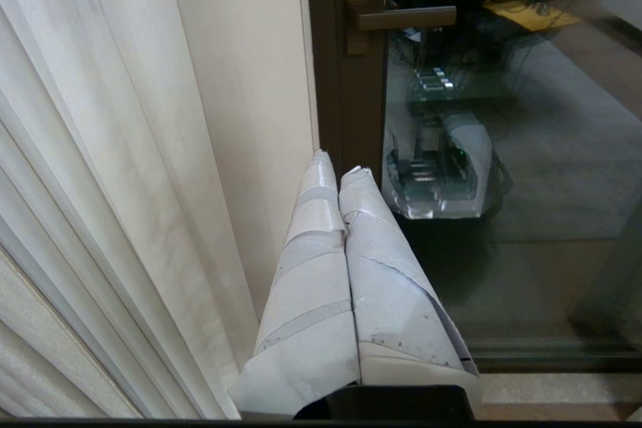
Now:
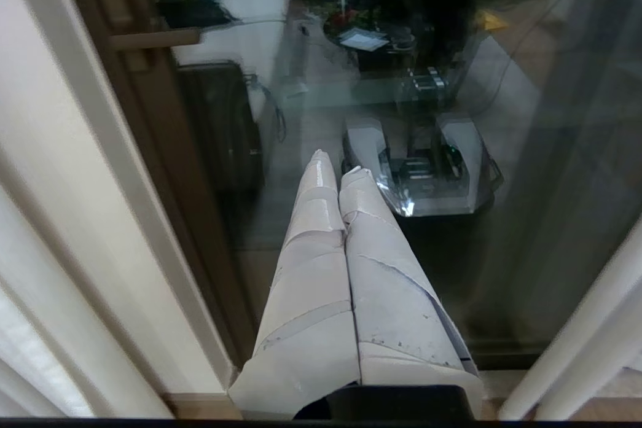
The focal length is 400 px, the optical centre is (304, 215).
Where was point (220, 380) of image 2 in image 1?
hidden
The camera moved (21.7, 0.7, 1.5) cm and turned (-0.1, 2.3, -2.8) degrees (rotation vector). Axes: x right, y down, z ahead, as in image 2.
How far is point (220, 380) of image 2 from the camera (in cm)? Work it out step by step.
Match in image 1: hidden, so can't triangulate
Estimated depth: about 106.2 cm
